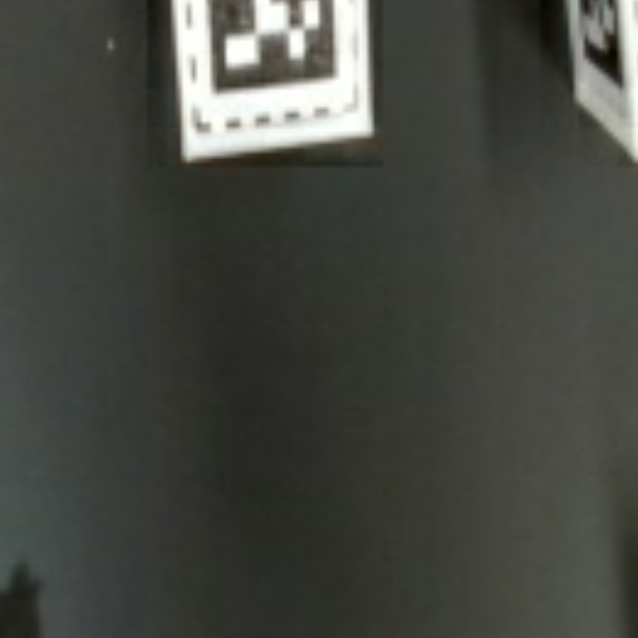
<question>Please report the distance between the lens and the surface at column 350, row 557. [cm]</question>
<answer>17.1 cm or so.</answer>
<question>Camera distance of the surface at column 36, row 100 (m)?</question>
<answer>Around 0.153 m.</answer>
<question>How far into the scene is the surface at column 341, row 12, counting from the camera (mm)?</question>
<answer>Around 121 mm.</answer>
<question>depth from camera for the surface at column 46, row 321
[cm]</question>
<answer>16.2 cm, roughly.</answer>
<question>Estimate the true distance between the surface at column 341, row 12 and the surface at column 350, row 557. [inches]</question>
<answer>About 3.0 in apart.</answer>
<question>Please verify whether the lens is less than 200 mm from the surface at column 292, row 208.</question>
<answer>Yes.</answer>
